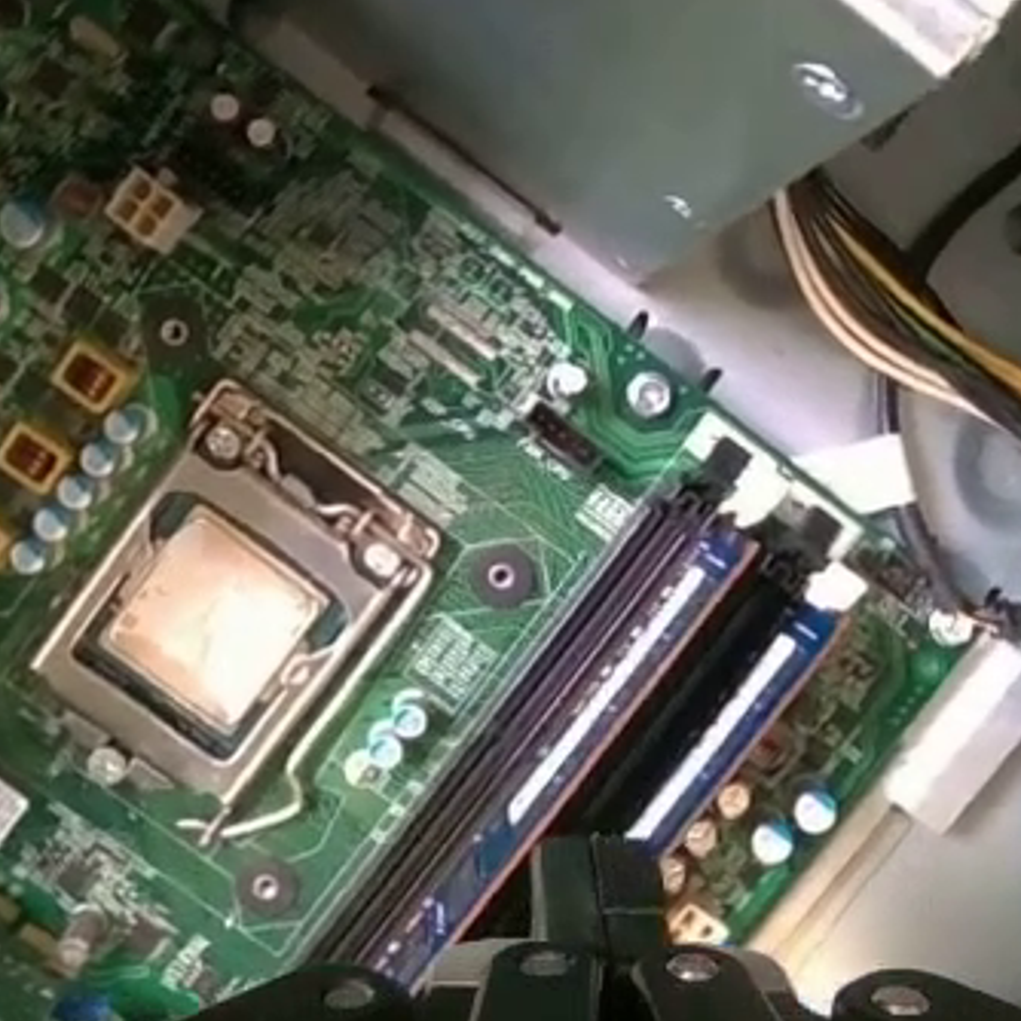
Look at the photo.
**Question:** 3.3 cm wide hole, the processor socket at (264, 576) pass or not
Yes or no?
**Answer:** no

**Question:** how far is the motherboard at (120, 585) from the processor socket at (264, 576) in real life
Round it.
**Answer:** 3 cm

**Question:** I want to know how far the motherboard at (120, 585) is from the camera. Round it.
**Answer:** 22 cm

